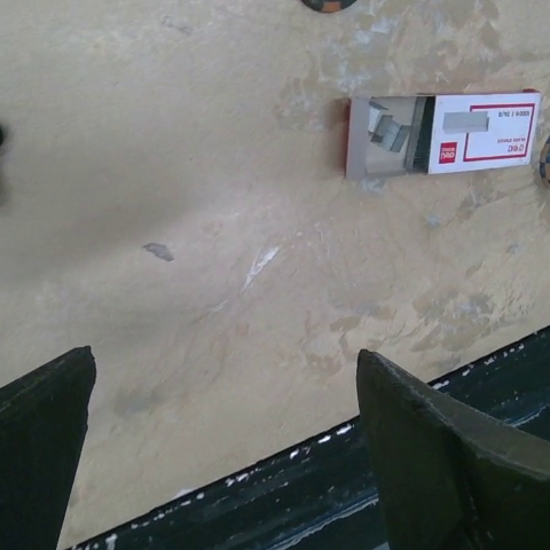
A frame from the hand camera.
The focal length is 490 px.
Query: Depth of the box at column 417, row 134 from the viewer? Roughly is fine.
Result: 24 cm
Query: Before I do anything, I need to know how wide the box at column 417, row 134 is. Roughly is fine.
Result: 4 cm
